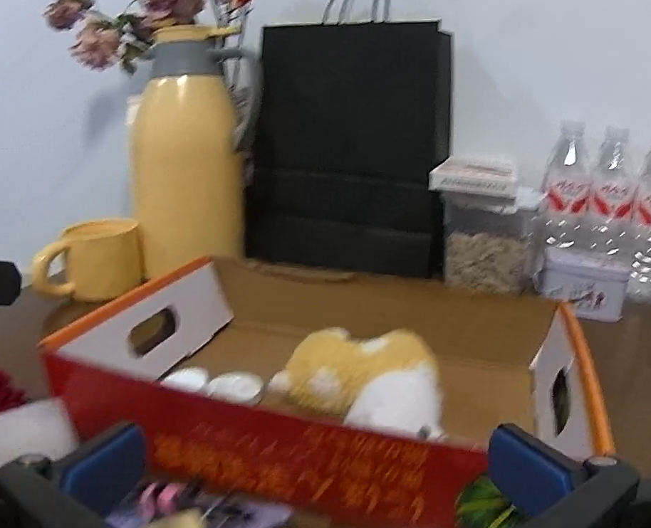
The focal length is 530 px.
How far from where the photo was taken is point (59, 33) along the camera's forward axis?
930mm

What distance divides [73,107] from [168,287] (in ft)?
2.417

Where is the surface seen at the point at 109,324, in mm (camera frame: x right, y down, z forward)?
(-154, 42, 355)

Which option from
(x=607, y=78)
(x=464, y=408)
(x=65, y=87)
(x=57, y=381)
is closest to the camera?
(x=57, y=381)

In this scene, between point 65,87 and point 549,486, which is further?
point 65,87

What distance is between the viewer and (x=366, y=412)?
291mm

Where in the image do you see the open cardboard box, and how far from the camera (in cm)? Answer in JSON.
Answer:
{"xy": [318, 447], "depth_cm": 24.4}

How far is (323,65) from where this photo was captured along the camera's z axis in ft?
2.126

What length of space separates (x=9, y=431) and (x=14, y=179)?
1.035 meters

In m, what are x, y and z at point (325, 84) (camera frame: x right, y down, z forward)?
(0.000, -0.231, 0.654)

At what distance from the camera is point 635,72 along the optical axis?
0.585 meters

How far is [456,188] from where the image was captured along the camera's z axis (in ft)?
1.871

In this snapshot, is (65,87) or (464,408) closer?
(464,408)

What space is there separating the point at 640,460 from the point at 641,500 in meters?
0.300

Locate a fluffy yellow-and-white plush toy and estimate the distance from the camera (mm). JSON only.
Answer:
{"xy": [367, 369], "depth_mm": 335}

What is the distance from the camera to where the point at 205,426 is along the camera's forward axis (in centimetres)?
26.2

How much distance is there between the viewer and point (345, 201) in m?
0.672

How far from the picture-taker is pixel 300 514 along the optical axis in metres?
0.264

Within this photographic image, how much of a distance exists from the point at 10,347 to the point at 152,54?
38.3cm
